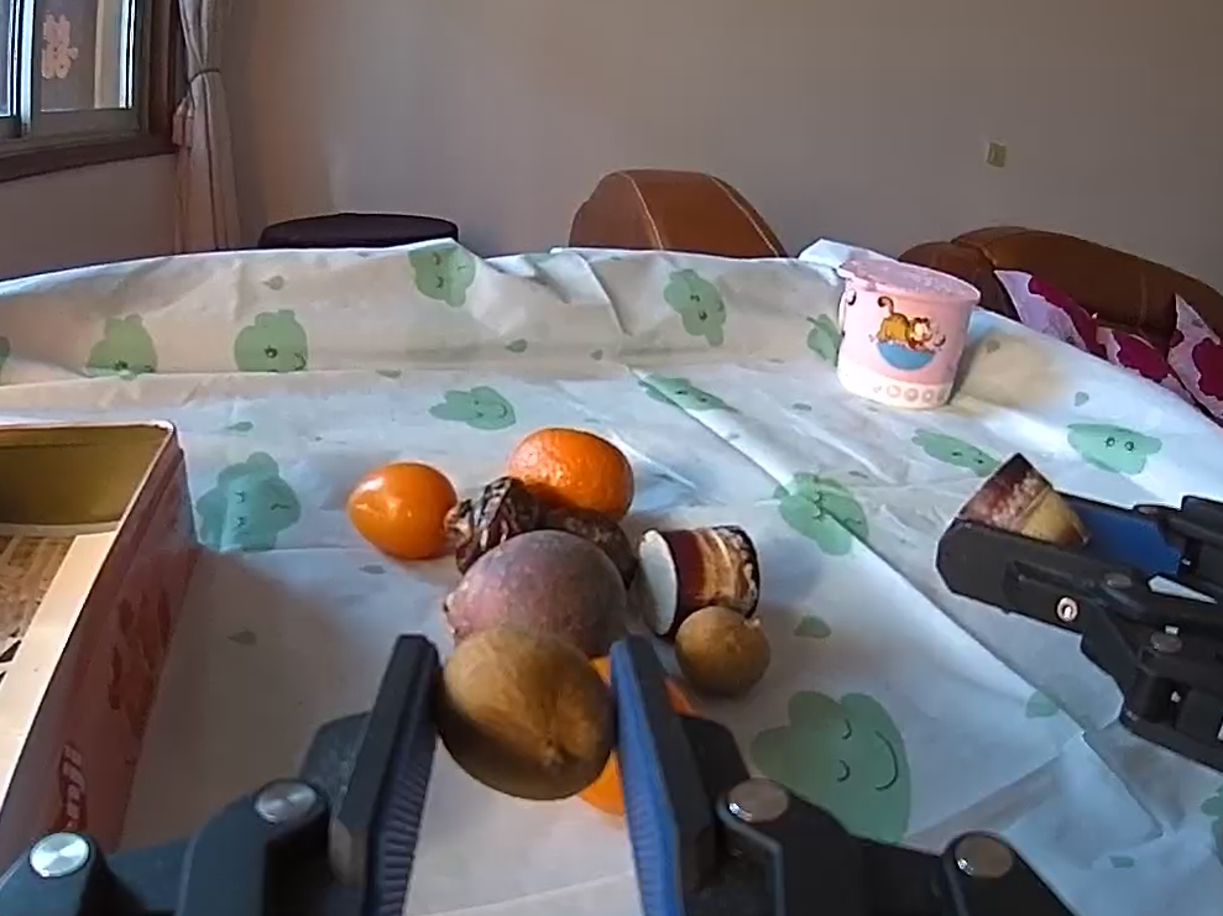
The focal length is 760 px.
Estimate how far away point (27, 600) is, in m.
0.22
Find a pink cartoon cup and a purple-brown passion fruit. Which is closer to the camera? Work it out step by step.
Pink cartoon cup: at (904, 340), depth ≈ 44.6 cm
Purple-brown passion fruit: at (536, 593), depth ≈ 18.5 cm
Comparison: 18.5 < 44.6
Closer: purple-brown passion fruit
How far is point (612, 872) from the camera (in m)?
0.15
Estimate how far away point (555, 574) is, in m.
0.19
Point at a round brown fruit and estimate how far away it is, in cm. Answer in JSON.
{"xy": [527, 717], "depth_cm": 10.3}
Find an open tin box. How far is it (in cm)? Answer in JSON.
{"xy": [150, 612], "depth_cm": 19.6}
